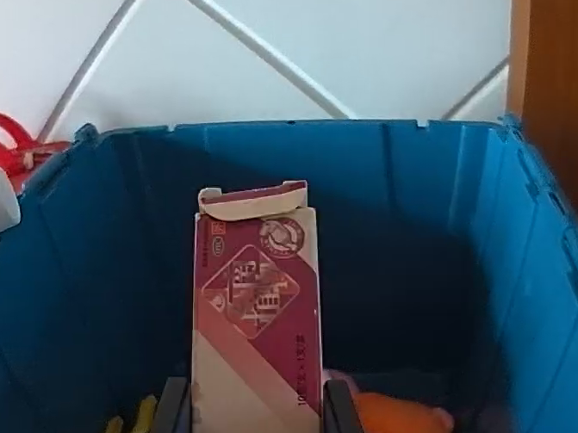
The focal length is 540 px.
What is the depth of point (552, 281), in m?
0.273
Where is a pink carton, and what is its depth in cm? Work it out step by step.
Location: (256, 312)
Opposite edges: (193, 410), (320, 408)
Span in pixels = sqrt((320 - 193)**2 + (410 - 408)**2) = 127 px
True span ~ 2.7 cm
Distance from the camera = focal length * true span / span in pixels = 540 * 2.7 / 127 = 11.5 cm
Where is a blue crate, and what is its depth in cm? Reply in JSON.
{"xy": [466, 287], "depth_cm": 47.8}
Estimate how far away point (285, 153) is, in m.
0.461
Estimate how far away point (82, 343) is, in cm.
42.9
